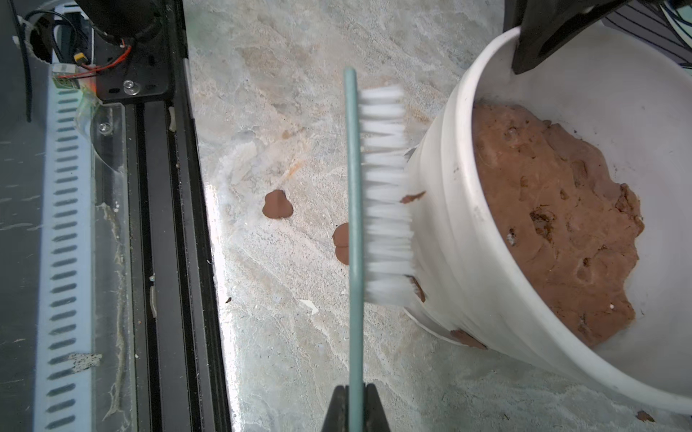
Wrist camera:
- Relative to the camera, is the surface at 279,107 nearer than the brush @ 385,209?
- No
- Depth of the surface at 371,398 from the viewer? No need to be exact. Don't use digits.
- Seven centimetres
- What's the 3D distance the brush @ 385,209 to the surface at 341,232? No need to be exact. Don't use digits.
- Seventeen centimetres
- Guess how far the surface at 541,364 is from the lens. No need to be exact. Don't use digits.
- Ten centimetres
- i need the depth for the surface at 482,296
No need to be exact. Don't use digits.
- Ten centimetres
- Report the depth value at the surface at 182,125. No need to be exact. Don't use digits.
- Twenty-five centimetres
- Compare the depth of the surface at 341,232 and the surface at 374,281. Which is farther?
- The surface at 341,232
